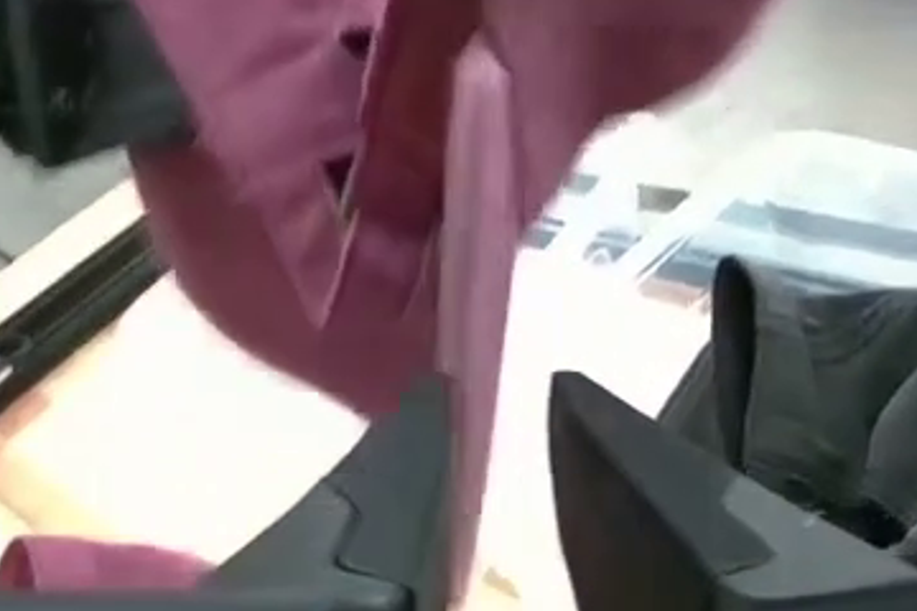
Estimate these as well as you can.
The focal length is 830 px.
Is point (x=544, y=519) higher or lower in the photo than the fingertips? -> lower
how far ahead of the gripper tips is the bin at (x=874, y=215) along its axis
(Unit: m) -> 0.263m
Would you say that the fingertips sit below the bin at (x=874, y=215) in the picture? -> yes
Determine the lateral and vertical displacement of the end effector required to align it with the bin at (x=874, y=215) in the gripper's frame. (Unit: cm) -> 18.7cm to the right; 4.9cm down
